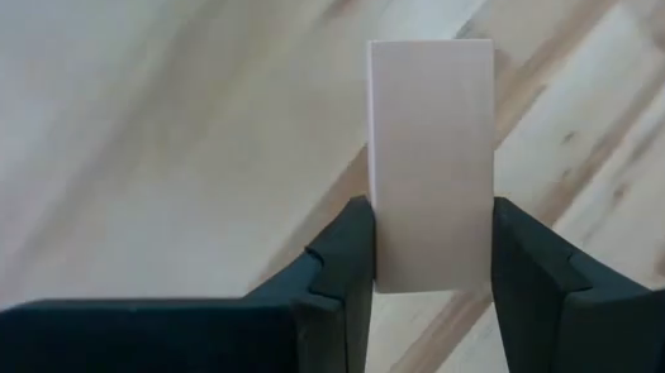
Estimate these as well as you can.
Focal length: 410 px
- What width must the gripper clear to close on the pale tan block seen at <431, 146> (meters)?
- My estimate is 0.030 meters.
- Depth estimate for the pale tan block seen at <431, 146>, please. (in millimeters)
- 99 millimeters, roughly.
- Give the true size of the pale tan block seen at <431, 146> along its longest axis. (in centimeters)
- Somewhere around 6.0 centimeters.
